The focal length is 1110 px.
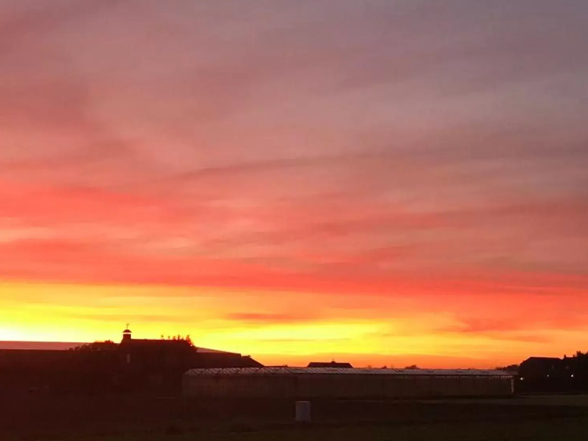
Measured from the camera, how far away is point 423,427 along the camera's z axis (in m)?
50.8

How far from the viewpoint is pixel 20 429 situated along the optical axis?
169 ft

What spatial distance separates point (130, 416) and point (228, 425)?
42.7ft

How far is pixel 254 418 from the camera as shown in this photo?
59443 millimetres

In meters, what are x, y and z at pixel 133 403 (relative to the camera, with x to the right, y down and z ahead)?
(-10.73, 12.28, 73.79)

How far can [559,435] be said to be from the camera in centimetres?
4284

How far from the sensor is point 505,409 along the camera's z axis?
72.6 meters

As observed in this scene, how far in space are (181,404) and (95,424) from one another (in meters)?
16.1

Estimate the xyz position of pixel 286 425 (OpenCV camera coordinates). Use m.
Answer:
(-0.37, 9.68, 52.31)

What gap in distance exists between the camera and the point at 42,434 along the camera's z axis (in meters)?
47.0

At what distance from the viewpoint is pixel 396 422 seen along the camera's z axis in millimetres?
56341

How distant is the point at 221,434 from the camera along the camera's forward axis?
145ft

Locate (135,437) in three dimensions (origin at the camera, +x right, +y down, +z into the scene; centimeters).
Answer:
(-624, 857, 4332)

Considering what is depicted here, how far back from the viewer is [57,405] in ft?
229

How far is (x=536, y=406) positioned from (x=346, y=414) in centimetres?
1815
